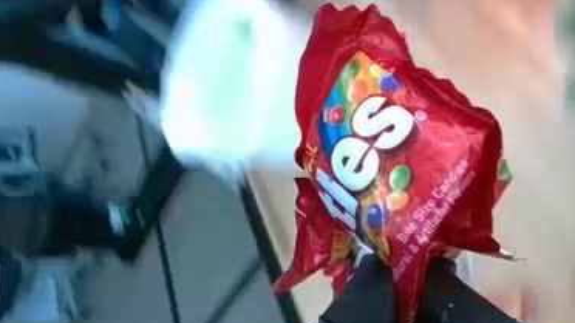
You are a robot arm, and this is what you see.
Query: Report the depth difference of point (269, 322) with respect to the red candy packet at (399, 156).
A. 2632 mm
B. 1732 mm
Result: B
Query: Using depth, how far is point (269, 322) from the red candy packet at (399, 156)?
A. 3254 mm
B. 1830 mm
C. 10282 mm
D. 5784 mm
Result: B
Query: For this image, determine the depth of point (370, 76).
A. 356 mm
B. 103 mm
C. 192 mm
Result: B
